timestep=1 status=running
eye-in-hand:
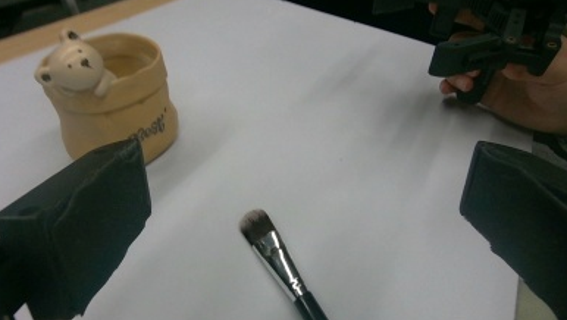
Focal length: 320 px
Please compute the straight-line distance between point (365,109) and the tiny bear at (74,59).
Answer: The distance is about 0.255 metres.
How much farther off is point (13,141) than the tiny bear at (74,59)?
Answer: About 0.090 metres further away.
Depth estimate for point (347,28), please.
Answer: 0.465 metres, roughly.
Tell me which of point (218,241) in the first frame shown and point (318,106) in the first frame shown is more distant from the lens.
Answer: Point (318,106) in the first frame shown is farther.
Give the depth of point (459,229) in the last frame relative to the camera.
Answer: Maybe 0.235 metres.
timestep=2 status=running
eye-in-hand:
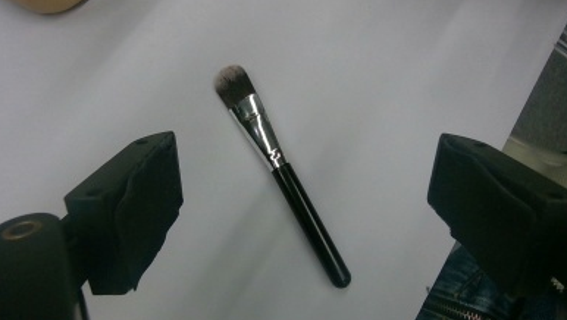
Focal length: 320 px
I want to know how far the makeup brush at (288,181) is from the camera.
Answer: I'd estimate 0.183 metres.
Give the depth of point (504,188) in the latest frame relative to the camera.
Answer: Around 0.073 metres.
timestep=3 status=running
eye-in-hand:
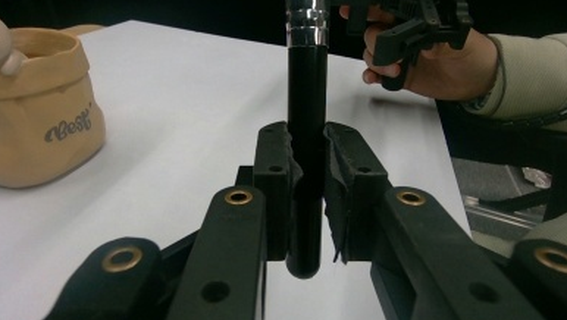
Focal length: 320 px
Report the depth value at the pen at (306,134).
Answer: The camera is 0.094 metres from the pen at (306,134).
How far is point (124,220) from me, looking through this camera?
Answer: The depth is 0.191 metres.
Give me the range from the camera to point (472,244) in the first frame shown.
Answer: The depth is 0.226 metres.
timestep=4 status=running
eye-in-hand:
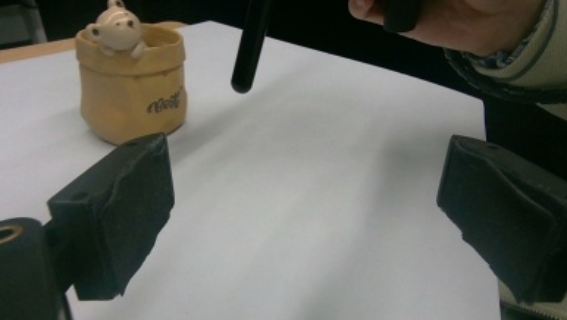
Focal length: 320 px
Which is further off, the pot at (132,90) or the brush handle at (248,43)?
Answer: The pot is further away.
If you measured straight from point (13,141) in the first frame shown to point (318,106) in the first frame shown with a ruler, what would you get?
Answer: 0.271 metres or so.
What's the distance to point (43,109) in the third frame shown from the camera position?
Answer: It's about 0.187 metres away.
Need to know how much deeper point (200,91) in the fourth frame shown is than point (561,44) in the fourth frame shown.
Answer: It's 0.145 metres farther away.
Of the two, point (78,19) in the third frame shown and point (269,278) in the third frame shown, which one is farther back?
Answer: Point (78,19) in the third frame shown is the farther one.
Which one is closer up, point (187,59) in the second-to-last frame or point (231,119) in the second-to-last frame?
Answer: The closer one is point (231,119) in the second-to-last frame.
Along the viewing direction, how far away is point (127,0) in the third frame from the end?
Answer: Roughly 0.201 metres from the viewpoint.
